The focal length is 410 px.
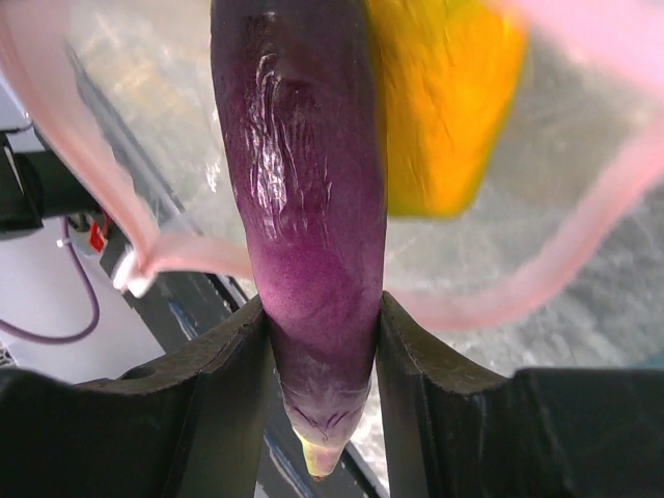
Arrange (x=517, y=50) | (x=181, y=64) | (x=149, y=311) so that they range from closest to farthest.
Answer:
(x=517, y=50) → (x=181, y=64) → (x=149, y=311)

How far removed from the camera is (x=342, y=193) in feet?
0.33

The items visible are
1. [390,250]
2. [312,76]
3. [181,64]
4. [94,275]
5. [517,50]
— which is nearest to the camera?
[312,76]

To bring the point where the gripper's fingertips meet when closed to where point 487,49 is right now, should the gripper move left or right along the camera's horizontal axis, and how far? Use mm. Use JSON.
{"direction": "right", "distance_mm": 52}

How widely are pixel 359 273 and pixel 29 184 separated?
360mm

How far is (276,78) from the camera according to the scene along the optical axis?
8.9cm

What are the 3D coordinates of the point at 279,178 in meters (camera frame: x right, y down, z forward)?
(-0.014, -0.016, 0.096)

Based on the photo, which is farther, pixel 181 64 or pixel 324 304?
pixel 181 64

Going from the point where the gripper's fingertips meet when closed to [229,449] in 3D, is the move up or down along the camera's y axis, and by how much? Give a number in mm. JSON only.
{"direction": "down", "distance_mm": 22}

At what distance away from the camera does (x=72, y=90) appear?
1.309 feet

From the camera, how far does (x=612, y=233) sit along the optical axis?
208 millimetres

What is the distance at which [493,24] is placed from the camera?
12.6 centimetres

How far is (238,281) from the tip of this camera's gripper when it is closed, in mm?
225

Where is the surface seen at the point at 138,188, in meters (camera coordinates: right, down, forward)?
(-0.194, -0.056, 0.390)

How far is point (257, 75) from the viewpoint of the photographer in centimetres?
9.0

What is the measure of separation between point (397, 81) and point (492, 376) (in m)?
0.10

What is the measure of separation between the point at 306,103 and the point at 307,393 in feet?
0.27

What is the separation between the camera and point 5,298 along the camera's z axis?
0.58 meters

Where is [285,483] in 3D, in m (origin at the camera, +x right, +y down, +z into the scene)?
(-0.052, 0.226, 0.386)

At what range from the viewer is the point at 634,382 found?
3.3 centimetres

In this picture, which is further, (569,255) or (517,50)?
(569,255)

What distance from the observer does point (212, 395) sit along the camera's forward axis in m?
0.07

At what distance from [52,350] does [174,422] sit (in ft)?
2.17

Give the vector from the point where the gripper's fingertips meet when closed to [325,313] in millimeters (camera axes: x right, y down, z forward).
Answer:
(1, 0, -40)

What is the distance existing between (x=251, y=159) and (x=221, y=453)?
0.206 ft

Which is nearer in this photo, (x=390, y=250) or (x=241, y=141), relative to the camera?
(x=241, y=141)

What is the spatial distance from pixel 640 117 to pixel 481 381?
19.0 cm
